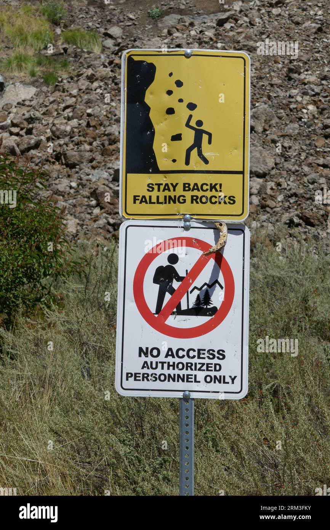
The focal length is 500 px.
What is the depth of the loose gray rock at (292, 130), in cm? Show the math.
Endpoints: (284, 130), (299, 130)
True span ≈ 31.6 cm
Apparent span = 299 - 284 = 15 px
Depth = focal length · true span / apparent span = 500 · 31.6 / 15 = 1053.3 cm
